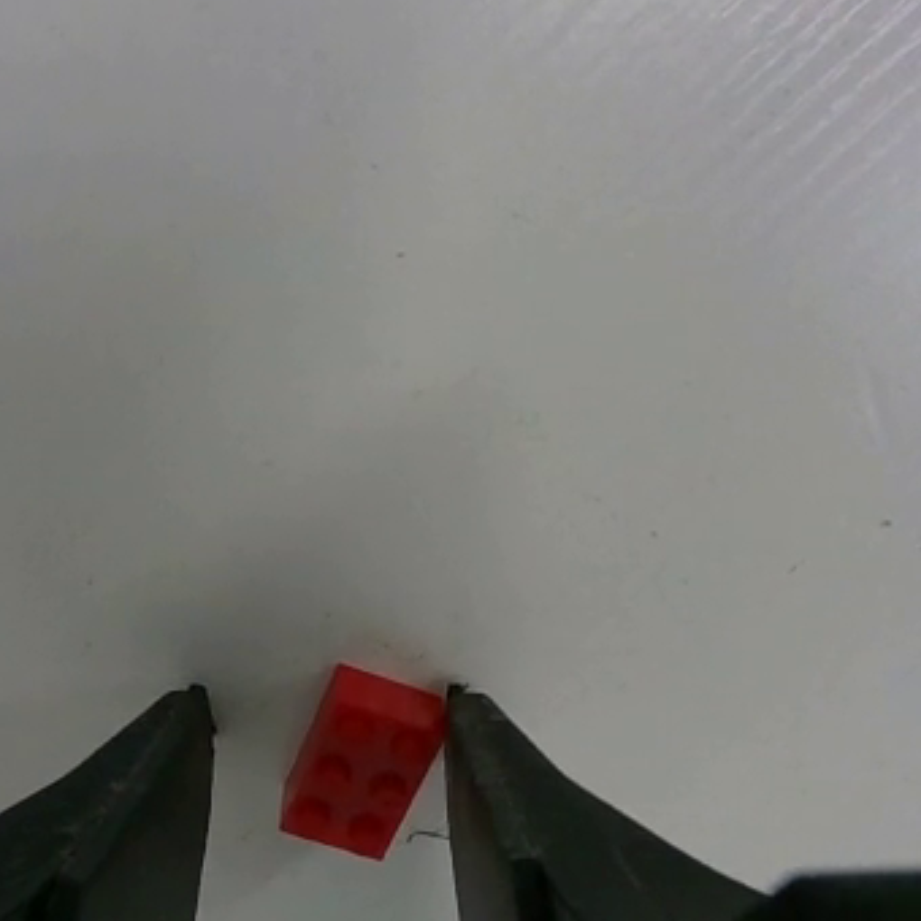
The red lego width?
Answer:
0.017m, roughly.
